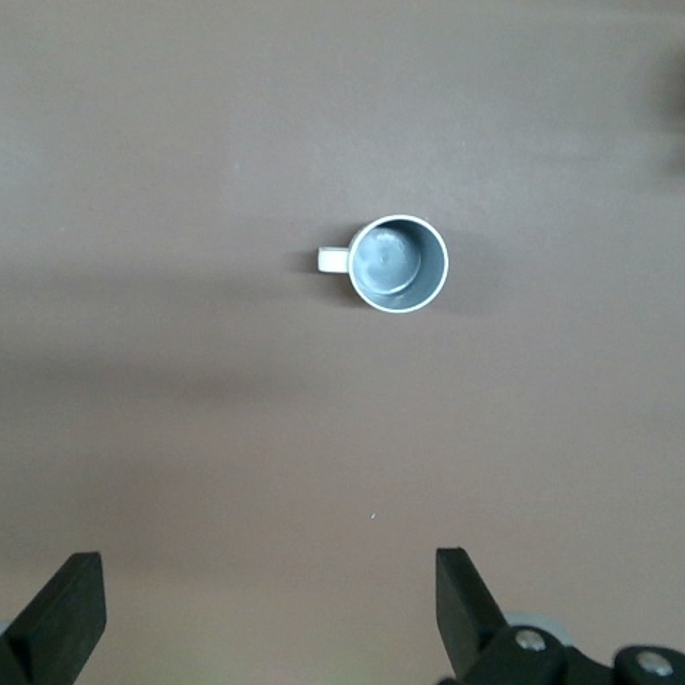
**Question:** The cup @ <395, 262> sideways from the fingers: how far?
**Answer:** 100 mm to the right, approximately.

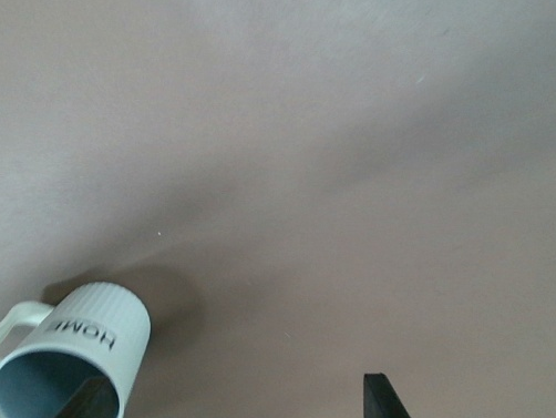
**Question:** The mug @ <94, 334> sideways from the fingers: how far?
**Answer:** 105 mm to the left, approximately.

